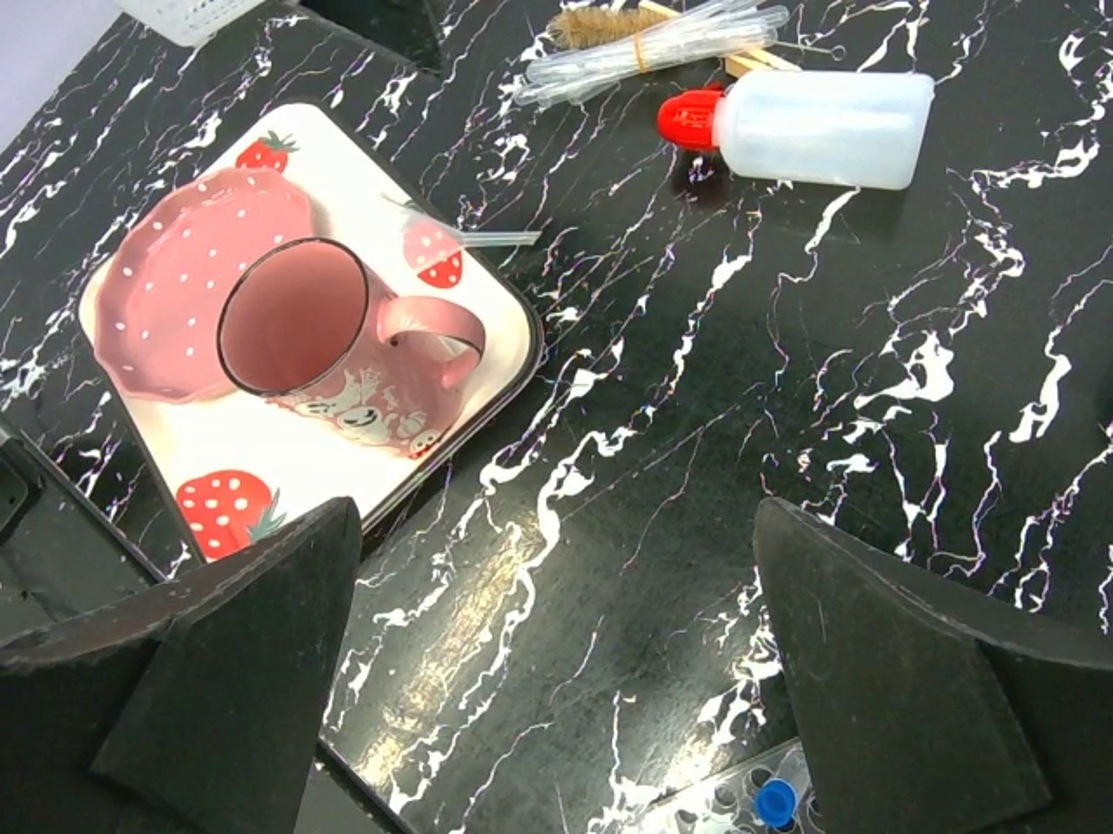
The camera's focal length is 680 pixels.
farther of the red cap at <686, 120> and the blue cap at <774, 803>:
The red cap
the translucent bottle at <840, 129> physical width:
6 centimetres
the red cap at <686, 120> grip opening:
3 centimetres
